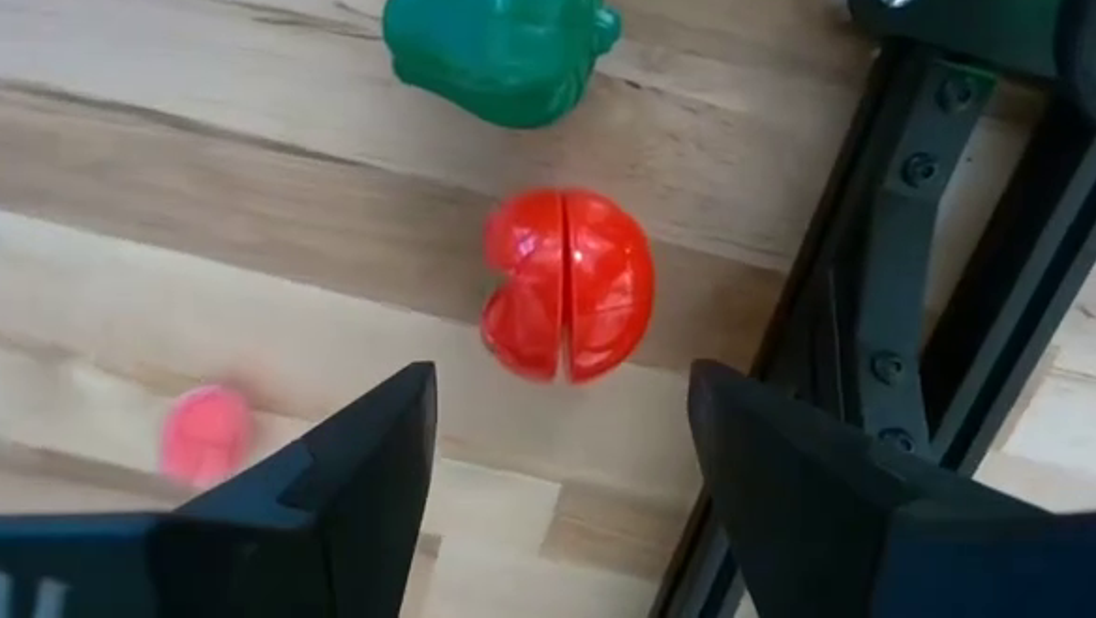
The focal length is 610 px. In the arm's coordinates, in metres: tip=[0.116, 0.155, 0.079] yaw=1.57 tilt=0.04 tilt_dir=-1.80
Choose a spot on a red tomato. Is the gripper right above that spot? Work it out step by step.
Red tomato: pixel (565, 243)
Spot straight below the gripper: (565, 298)
Error right in the picture ≈ 0.000 m
Error up in the picture ≈ 0.012 m
Picture right, in the arm's axes = (cos(yaw), sin(yaw)) = (cos(1.57), sin(1.57)) = (0.001, 1.000)
Picture up, in the arm's axes = (-sin(yaw), cos(yaw)) = (-1.000, 0.001)
Move = error right × picture right + error up × picture up = 0.000 × (0.001, 1.000) + 0.012 × (-1.000, 0.001) = (-0.012, 0.000) m
Target = tip + move = (0.116, 0.155) + (-0.012, 0.000) = (0.104, 0.155) m
Length of the move = √((-0.012)² + 0.000²) = 0.012 m
Lined up (within 0.02 m)? 0.012 < 0.02, so yes
